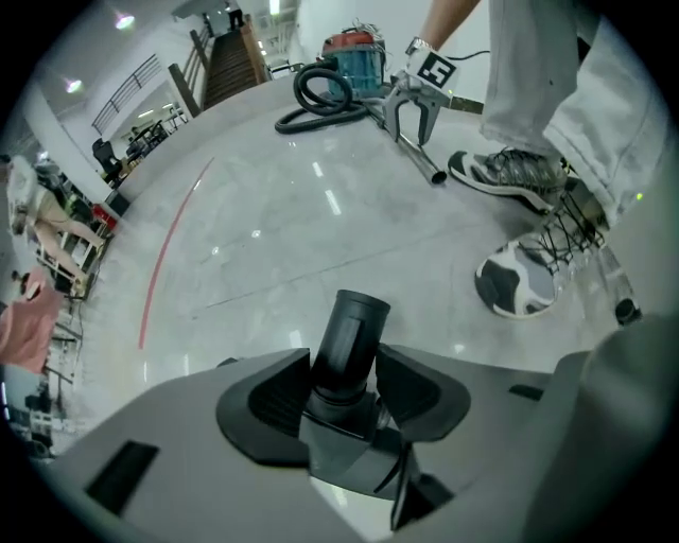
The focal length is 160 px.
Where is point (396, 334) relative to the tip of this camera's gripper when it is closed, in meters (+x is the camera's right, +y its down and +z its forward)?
(0.053, 0.019, 0.055)

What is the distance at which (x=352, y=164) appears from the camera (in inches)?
13.06

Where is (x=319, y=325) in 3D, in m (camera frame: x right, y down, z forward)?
(-0.025, 0.065, 0.180)

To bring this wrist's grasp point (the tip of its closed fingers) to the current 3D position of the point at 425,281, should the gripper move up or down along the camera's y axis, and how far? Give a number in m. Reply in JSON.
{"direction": "up", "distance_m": 0.038}

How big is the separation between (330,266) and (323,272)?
1.2 centimetres

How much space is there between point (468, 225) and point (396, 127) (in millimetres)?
253

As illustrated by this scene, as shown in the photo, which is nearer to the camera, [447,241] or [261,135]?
[447,241]

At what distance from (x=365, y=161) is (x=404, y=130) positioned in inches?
11.76

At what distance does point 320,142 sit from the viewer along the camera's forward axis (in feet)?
1.398

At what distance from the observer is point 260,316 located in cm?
19.3

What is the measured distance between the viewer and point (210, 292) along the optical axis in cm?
22.0

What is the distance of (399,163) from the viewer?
1.044 ft

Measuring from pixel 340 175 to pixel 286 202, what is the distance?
12.7 cm

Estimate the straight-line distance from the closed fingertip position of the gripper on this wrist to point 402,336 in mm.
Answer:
82

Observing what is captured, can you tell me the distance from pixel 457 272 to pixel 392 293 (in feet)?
0.324

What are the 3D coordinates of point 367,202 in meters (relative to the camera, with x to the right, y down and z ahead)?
(0.046, -0.118, 0.265)

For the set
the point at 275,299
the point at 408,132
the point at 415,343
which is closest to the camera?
the point at 415,343

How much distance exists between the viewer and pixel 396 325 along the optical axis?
0.170m

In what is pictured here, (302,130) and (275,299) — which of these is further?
(302,130)

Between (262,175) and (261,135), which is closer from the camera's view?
(262,175)

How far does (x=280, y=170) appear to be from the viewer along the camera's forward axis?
0.368 meters

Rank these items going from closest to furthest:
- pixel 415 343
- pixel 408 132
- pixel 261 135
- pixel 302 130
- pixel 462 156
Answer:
1. pixel 415 343
2. pixel 462 156
3. pixel 408 132
4. pixel 302 130
5. pixel 261 135

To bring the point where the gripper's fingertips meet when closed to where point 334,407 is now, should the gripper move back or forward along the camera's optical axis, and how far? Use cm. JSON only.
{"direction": "back", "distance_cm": 2.9}

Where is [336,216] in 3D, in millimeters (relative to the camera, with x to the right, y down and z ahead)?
(-8, -87, 256)

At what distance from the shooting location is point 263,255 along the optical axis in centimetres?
23.9

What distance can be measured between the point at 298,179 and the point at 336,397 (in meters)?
0.387

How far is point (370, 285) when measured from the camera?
0.195 meters
